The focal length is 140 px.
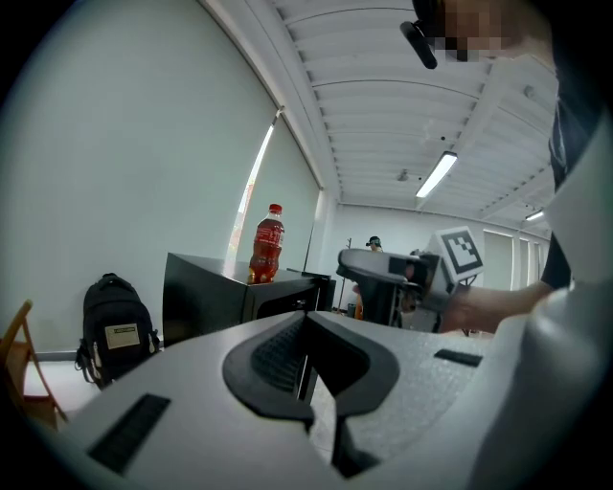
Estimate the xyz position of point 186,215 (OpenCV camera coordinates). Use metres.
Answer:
(-0.671, -0.149, 0.668)

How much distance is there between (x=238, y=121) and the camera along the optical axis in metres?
0.83

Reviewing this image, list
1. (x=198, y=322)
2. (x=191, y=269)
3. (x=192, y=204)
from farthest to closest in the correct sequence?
(x=192, y=204), (x=191, y=269), (x=198, y=322)

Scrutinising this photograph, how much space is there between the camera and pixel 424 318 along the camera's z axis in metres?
0.12

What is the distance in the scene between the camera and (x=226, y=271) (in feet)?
0.88

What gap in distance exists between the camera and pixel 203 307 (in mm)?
225

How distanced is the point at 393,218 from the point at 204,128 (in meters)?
3.96

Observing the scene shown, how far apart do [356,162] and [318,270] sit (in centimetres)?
214.7

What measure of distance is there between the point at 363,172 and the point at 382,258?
304.8cm

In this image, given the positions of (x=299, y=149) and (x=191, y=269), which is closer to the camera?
(x=191, y=269)

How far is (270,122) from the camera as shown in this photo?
1.16 metres

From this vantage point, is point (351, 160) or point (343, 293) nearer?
point (351, 160)

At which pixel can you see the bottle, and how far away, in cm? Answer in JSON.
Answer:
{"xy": [265, 243], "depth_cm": 28.4}

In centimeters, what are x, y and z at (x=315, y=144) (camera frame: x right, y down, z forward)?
(13.4, -140.3, 182.8)

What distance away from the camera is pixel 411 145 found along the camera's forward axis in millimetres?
1637

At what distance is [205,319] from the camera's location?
8.62 inches

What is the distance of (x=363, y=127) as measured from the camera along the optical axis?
5.252 feet

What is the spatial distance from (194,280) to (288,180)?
5.452ft
